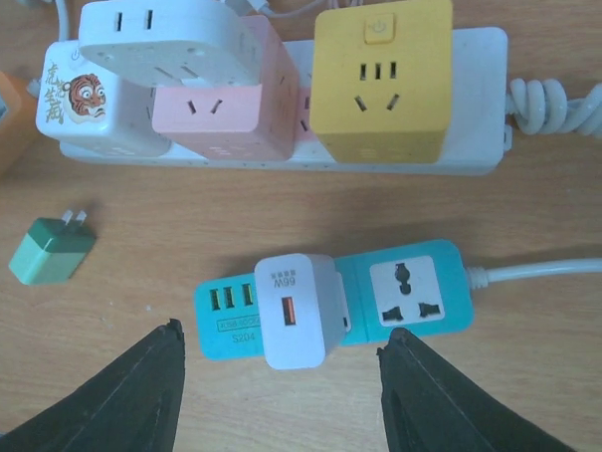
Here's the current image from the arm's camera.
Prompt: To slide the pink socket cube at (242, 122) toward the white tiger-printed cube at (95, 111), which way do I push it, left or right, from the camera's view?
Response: Left

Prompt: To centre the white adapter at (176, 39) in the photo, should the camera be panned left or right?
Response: Left

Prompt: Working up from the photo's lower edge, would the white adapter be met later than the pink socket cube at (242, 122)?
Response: Yes

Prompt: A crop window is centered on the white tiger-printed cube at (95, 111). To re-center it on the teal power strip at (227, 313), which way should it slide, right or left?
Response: Right

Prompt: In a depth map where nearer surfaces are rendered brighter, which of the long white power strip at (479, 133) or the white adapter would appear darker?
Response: The long white power strip

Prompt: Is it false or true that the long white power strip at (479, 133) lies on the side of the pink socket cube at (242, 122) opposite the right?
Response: False

